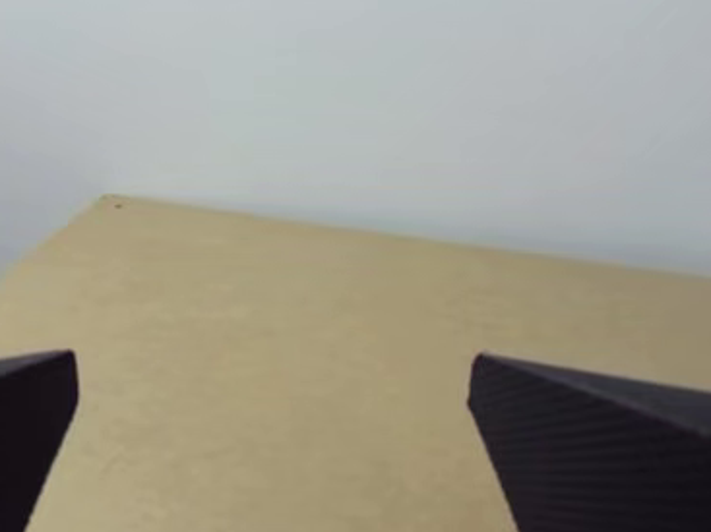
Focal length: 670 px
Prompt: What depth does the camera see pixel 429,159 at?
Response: 56.6 centimeters

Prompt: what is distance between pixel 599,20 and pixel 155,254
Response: 41.0 centimeters

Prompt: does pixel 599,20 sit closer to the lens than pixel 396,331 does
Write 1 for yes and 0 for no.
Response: 0

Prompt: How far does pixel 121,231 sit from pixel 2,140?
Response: 18.1 centimeters

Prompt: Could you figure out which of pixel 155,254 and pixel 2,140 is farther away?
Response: pixel 2,140

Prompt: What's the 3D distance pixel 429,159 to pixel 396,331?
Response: 19.7 centimeters

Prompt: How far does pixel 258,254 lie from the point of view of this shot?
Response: 50.4 centimeters

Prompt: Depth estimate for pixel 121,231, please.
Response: 50.8 centimeters

